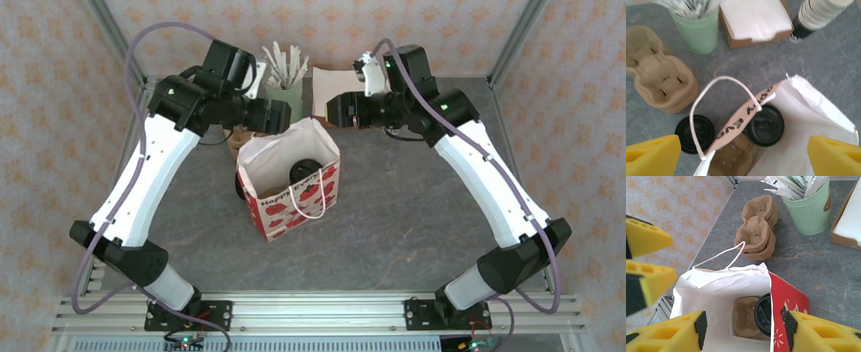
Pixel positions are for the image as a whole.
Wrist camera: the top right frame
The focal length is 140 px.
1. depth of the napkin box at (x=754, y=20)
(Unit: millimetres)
roughly 443 millimetres
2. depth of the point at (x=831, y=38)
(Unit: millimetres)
roughly 539 millimetres
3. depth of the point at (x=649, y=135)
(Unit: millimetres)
roughly 371 millimetres
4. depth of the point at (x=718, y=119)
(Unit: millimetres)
roughly 409 millimetres
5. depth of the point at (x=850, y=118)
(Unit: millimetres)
roughly 483 millimetres
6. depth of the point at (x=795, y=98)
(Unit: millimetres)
roughly 228 millimetres
